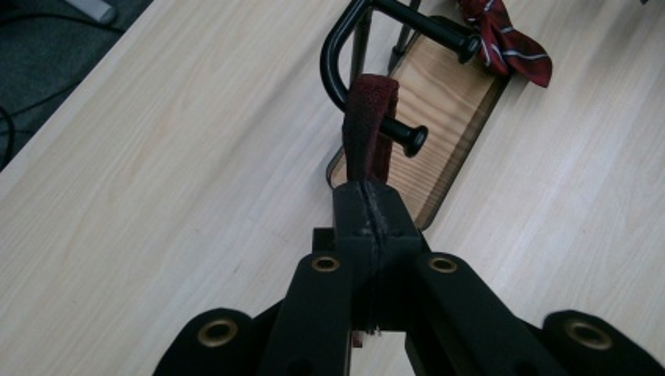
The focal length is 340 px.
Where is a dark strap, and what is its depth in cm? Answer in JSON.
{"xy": [372, 91], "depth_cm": 11.2}
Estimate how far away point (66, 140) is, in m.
0.342
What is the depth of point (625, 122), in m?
0.323
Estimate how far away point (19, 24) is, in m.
1.202
